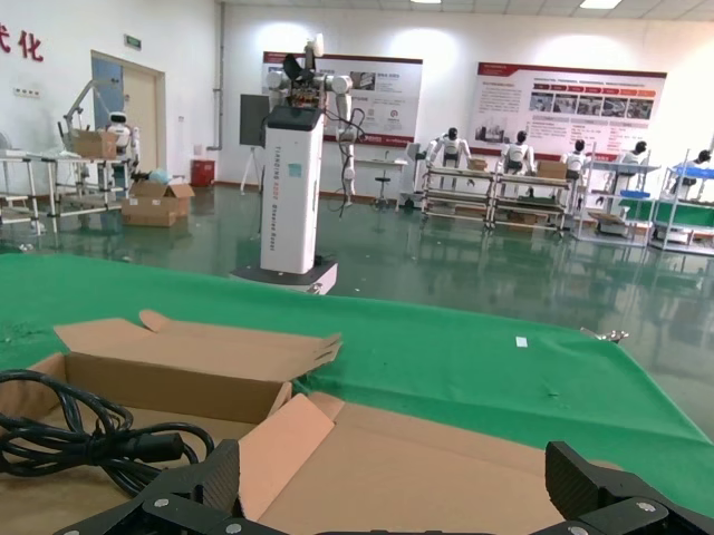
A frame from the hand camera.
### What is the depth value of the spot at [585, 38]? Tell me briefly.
The camera is separated from the spot at [585, 38] by 581.4cm.

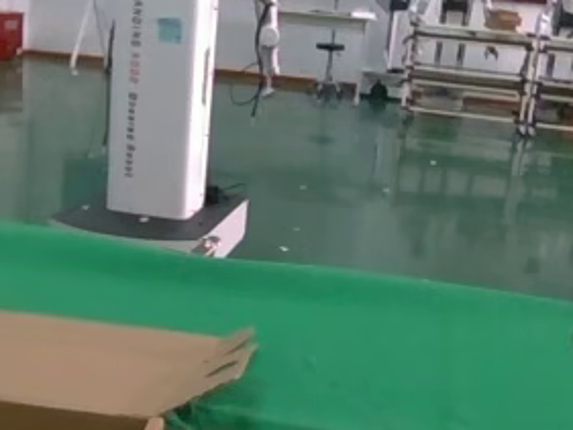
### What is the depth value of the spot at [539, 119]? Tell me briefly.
The camera is separated from the spot at [539, 119] by 602.3cm.

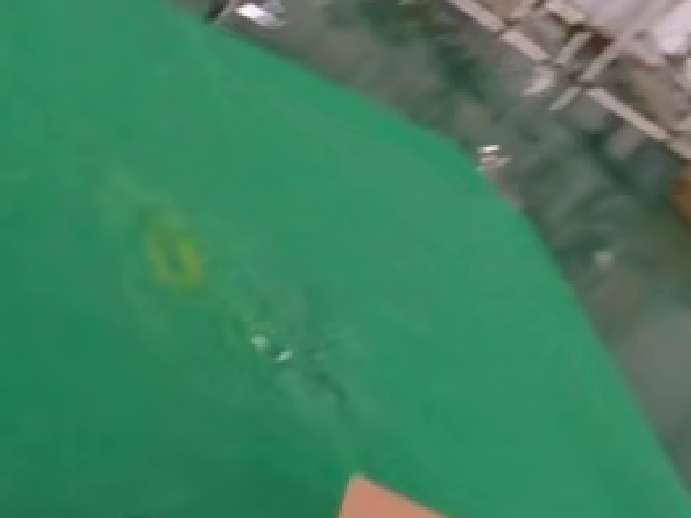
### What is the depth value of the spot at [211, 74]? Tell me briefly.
The camera is separated from the spot at [211, 74] by 72.6cm.

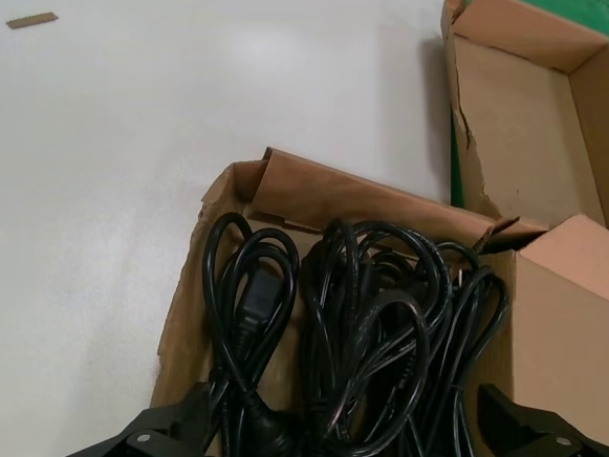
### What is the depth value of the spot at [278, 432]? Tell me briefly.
The camera is separated from the spot at [278, 432] by 22.7cm.

